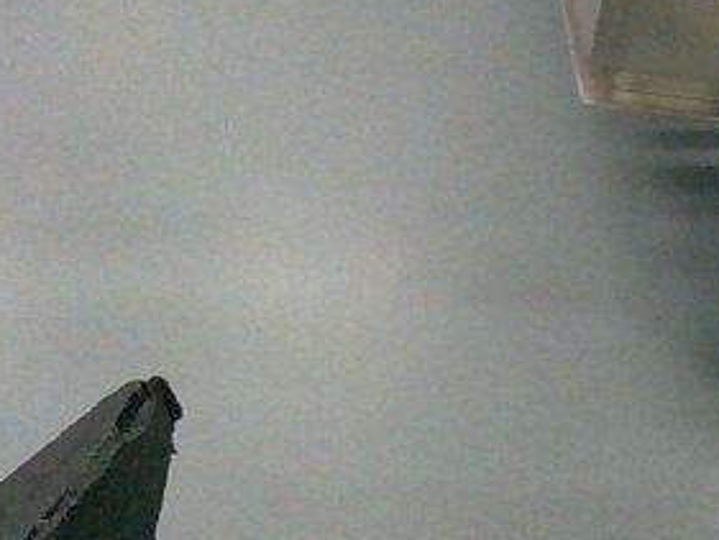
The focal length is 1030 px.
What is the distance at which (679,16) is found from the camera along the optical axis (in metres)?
0.736

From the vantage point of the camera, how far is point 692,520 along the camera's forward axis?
79.1 centimetres

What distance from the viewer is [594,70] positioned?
2.617 feet

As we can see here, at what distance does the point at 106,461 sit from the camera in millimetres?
94

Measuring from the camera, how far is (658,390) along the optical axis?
90.9cm

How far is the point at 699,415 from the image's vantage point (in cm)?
87.8
